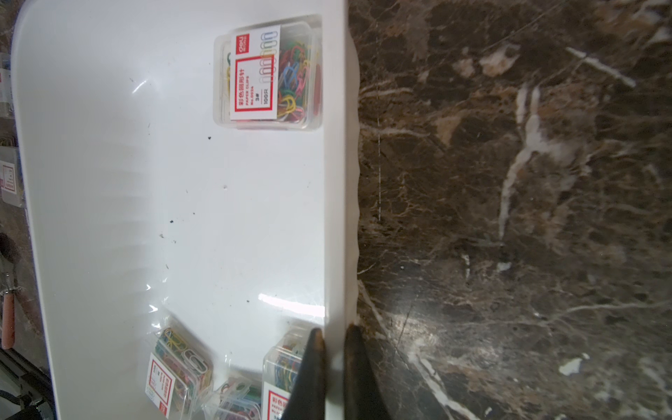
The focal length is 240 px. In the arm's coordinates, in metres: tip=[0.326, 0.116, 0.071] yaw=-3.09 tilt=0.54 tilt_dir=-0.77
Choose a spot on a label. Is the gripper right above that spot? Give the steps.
Label: at (253, 101)
Where the gripper would land: (373, 285)
Offset right in the image ≈ -0.066 m
Offset up in the image ≈ 0.106 m
Image right, in the arm's axes = (cos(yaw), sin(yaw)) = (cos(-3.09), sin(-3.09)) = (-0.999, -0.052)
Image up, in the arm's axes = (-sin(yaw), cos(yaw)) = (0.052, -0.999)
Move = offset right × image right + offset up × image up = -0.066 × (-0.999, -0.052) + 0.106 × (0.052, -0.999) = (0.071, -0.102) m
New position = tip + move = (0.326, 0.116) + (0.071, -0.102) = (0.397, 0.014) m
Distance to move = √(0.071² + (-0.102)²) = 0.124 m
Lined up (within 0.02 m)? 0.124 ≥ 0.02, so no
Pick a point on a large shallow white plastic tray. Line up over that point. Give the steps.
Large shallow white plastic tray: at (187, 216)
Where the gripper would land: (373, 285)
Offset right in the image ≈ -0.143 m
Offset up in the image ≈ 0.037 m
Image right, in the arm's axes = (cos(yaw), sin(yaw)) = (cos(-3.09), sin(-3.09)) = (-0.999, -0.052)
Image up, in the arm's axes = (-sin(yaw), cos(yaw)) = (0.052, -0.999)
Move = offset right × image right + offset up × image up = -0.143 × (-0.999, -0.052) + 0.037 × (0.052, -0.999) = (0.145, -0.030) m
New position = tip + move = (0.326, 0.116) + (0.145, -0.030) = (0.471, 0.086) m
Distance to move = √(0.145² + (-0.030)²) = 0.148 m
Already lined up (within 0.02 m)? 0.148 ≥ 0.02, so no
